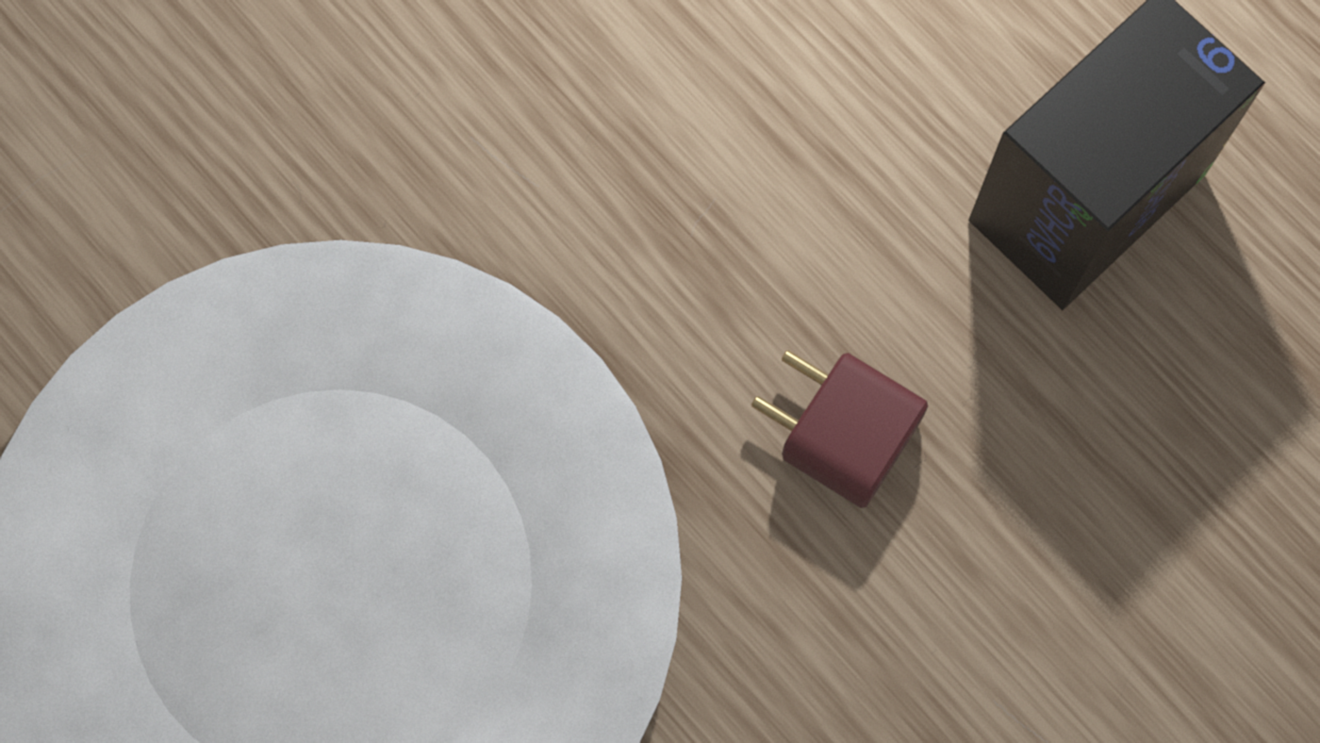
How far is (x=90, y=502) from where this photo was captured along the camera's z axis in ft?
2.499

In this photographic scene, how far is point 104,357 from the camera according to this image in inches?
30.34

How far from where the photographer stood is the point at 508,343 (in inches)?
30.50

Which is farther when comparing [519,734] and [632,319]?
[632,319]

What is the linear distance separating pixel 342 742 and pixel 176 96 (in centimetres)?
23.6

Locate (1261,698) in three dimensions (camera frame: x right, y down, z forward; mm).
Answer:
(197, 107, 756)

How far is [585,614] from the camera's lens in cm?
75.2

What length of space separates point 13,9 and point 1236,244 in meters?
0.438

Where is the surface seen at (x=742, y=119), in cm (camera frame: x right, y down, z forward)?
(2.9, -8.9, 81.2)

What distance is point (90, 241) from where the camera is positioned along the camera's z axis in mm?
798

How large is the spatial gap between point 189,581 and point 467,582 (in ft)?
0.299

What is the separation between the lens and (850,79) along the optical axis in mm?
816

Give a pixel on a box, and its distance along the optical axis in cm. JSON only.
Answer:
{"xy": [1112, 148], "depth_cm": 72.1}

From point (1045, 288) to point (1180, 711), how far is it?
149 millimetres

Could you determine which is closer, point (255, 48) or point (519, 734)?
point (519, 734)

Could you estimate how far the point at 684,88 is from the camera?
32.08 inches

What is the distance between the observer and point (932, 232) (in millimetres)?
800
